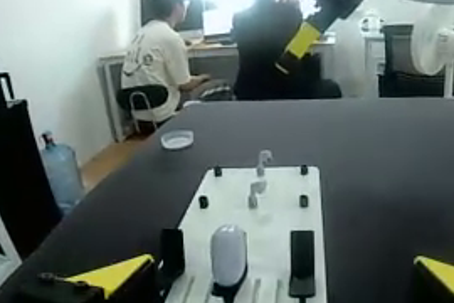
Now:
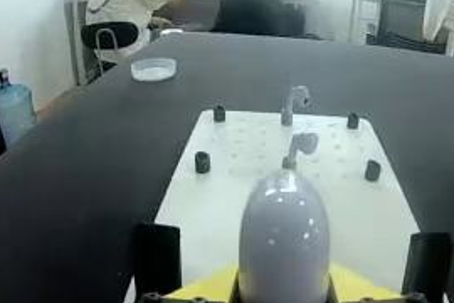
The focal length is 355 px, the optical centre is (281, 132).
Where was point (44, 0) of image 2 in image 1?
[79, 65]
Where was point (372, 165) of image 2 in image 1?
[303, 198]
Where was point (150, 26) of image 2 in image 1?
[180, 87]
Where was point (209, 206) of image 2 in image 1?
[207, 226]
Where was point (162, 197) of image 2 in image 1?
[178, 224]
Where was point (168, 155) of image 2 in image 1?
[184, 200]
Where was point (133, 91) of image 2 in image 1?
[162, 157]
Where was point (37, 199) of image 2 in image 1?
[107, 227]
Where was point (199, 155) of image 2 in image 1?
[201, 198]
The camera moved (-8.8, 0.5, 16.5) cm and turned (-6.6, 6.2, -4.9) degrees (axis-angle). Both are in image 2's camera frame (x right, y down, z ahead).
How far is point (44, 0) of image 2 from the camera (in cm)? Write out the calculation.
Match in image 1: (79, 65)
Lens distortion: too large to triangulate
Depth by eye ≈ 176.0 cm
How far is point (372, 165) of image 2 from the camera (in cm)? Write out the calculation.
Match in image 1: (303, 198)
Lens distortion: small
Without the rotation = (303, 198) rotated by (6.6, -6.2, 4.9) degrees = (261, 156)
Shift in x = 261 − 372 = -111 px
Pixels from centre = 261 − 281 = -20 px
Depth = (focal length × move right − pixels from centre × move ahead) / shift = (355 × (-8.8) − (-20) × 16.5) / (-111) = (-3124 − (-330)) / (-111) = -2794 / (-111) = 25.2 cm
